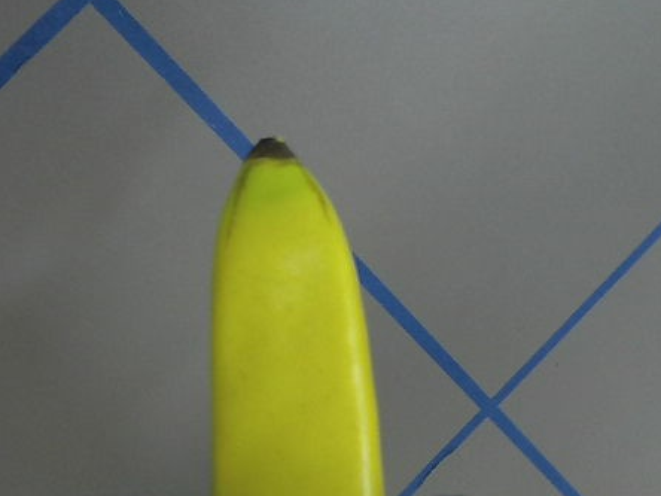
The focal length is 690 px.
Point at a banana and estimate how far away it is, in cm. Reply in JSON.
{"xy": [294, 392], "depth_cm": 14.5}
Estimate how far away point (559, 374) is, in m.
0.504
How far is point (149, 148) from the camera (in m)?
0.345
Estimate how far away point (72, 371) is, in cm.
36.7
